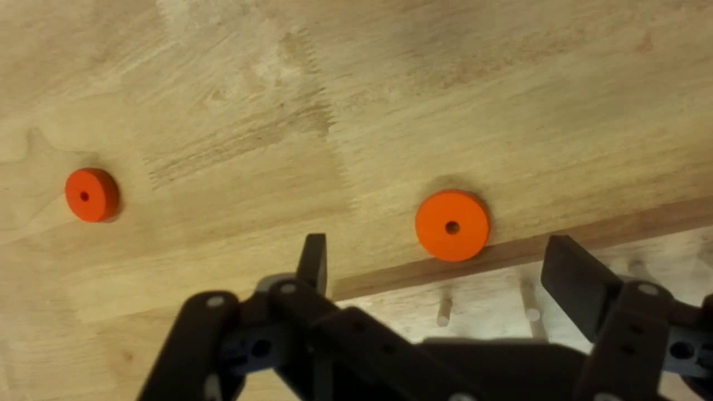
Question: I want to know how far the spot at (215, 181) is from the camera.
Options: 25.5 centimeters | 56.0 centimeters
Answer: 25.5 centimeters

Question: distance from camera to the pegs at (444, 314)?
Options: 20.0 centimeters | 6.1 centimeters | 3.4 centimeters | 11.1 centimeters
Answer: 20.0 centimeters

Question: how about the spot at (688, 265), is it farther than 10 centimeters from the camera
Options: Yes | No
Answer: Yes

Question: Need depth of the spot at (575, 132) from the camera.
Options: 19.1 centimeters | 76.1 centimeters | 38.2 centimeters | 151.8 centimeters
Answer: 19.1 centimeters

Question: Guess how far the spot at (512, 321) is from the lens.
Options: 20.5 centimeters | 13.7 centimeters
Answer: 20.5 centimeters

